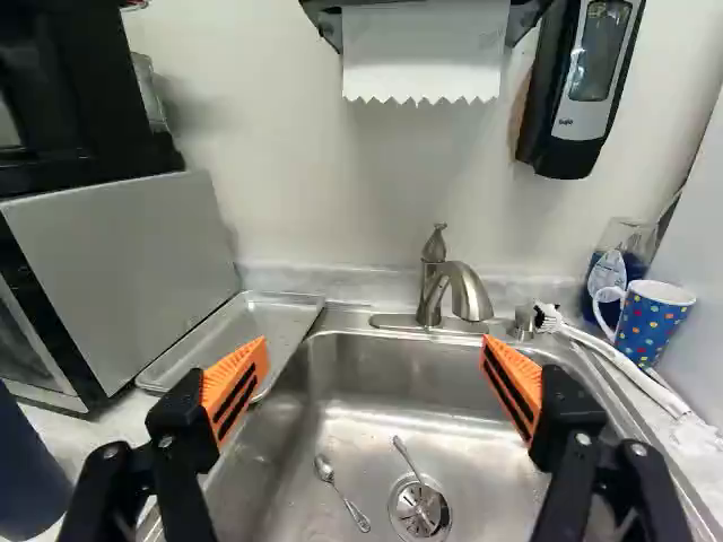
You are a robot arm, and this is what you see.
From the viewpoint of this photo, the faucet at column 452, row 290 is 37.1 cm away.
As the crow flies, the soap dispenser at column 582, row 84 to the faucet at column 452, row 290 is 36.0 cm.
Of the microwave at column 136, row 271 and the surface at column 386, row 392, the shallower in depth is the microwave at column 136, row 271.
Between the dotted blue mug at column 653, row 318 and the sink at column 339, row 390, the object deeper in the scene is the sink.
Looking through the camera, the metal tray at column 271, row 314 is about 65.3 cm away.
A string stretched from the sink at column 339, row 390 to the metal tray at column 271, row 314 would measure 24.3 cm.
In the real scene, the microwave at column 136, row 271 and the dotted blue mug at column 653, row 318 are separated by 83.8 cm, point to point.
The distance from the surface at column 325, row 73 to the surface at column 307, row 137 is 11.9 cm.
